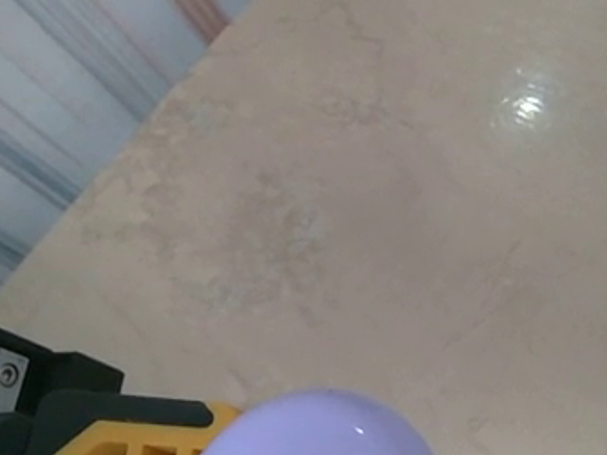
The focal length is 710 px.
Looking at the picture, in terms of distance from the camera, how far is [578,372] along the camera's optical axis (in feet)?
1.266

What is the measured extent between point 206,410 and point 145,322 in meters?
0.409

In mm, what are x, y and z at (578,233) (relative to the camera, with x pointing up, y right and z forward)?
(-4, 170, 425)

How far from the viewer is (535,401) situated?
0.389 m

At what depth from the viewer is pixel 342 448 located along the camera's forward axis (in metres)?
0.114

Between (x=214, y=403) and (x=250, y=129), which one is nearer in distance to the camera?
(x=214, y=403)

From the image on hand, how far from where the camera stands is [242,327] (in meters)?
0.503

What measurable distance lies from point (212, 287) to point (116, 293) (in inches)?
3.56

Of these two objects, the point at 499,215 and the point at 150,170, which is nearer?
the point at 499,215

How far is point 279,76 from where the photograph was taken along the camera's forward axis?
61.2cm

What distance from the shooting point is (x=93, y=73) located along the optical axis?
68.5 cm

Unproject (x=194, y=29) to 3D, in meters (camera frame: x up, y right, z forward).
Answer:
(0.199, -0.109, 0.735)

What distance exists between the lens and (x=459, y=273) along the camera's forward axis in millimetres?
448

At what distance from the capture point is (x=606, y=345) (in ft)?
1.267

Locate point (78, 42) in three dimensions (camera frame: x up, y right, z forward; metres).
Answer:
(0.166, -0.201, 0.663)

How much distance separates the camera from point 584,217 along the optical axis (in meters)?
0.429

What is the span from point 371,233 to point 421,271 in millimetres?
50

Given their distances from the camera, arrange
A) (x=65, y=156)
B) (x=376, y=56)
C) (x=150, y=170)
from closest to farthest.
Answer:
(x=376, y=56) → (x=150, y=170) → (x=65, y=156)

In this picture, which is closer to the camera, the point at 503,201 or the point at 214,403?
the point at 214,403

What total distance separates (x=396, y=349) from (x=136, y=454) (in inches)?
12.24

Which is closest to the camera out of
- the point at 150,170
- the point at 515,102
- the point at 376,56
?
the point at 515,102

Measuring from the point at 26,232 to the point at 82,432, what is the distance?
0.599m

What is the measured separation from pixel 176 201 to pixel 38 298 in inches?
5.63
